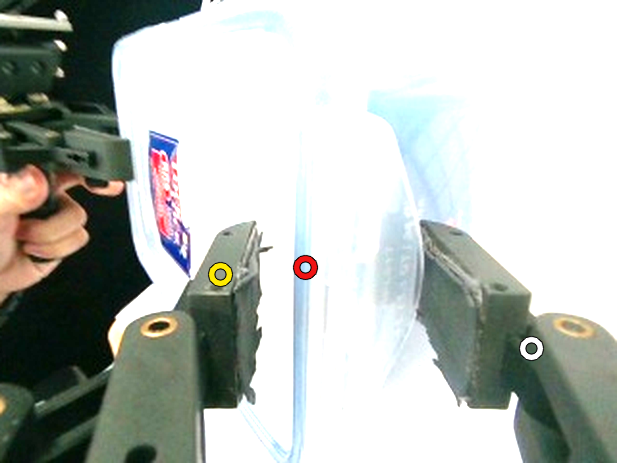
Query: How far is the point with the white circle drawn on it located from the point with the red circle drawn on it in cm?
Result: 4.4
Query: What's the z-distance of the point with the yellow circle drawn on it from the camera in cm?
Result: 7.6
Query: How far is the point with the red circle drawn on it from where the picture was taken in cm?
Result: 8.9
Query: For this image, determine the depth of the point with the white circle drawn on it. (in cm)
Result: 6.8
